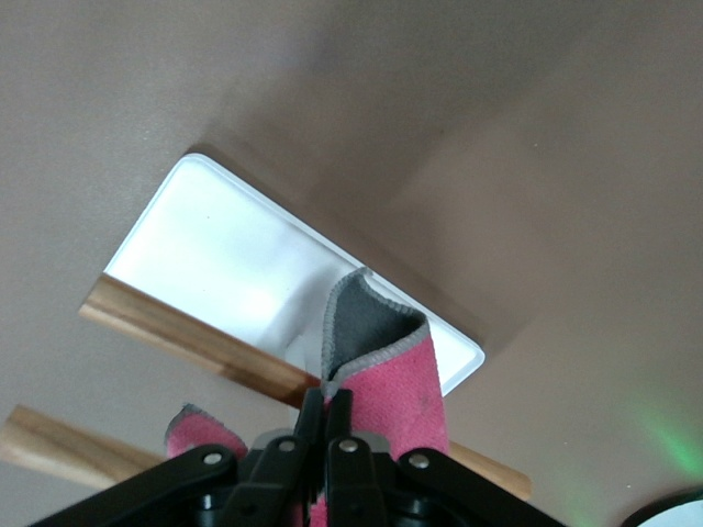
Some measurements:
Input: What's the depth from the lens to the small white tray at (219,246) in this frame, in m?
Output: ~0.235 meters.
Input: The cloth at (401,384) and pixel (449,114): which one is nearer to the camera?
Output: The cloth at (401,384).
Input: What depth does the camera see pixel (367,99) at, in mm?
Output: ~214 millimeters.
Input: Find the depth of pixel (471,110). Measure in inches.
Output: ~8.8 inches.
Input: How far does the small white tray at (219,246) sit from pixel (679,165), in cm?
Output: ~28.3 centimeters.
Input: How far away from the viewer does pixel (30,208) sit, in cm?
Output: ~21.3 centimeters.
